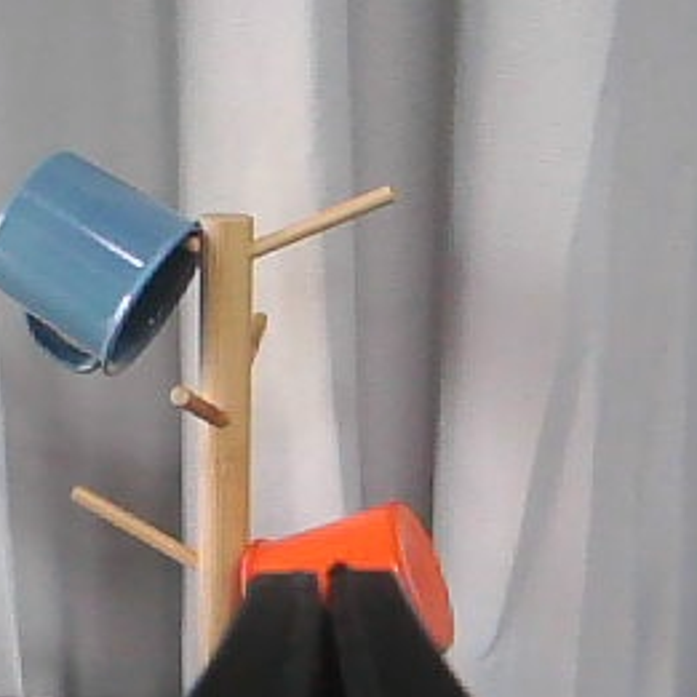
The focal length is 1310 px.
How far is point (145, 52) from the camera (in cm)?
67.0
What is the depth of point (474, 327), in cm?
64.8
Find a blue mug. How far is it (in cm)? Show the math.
Position in the image: (92, 257)
Endpoints: (2, 216), (167, 315)
Apparent size = √((167 - 2)² + (315 - 216)²) = 192 px
Actual size ≈ 8.1 cm
Distance from the camera = focal length × actual size / apparent size = 1310 × 8.1 / 192 = 55.3 cm
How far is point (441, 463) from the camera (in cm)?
67.4
